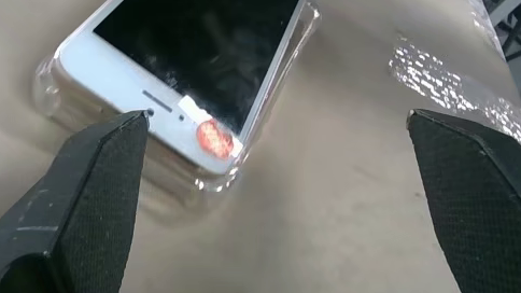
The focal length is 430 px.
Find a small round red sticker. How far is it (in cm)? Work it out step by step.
Position in the image: (214, 140)
Opposite edges: (199, 125), (229, 153)
Size in pixels = sqrt((229 - 199)^2 + (153 - 125)^2) = 41 px
Real size ≈ 1.1 cm
Distance = focal length * real size / size in pixels = 430 * 1.1 / 41 = 11.5 cm
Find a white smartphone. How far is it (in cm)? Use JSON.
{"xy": [185, 45], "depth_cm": 13.1}
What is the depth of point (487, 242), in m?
0.071
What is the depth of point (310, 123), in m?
0.145
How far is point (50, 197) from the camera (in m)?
0.063
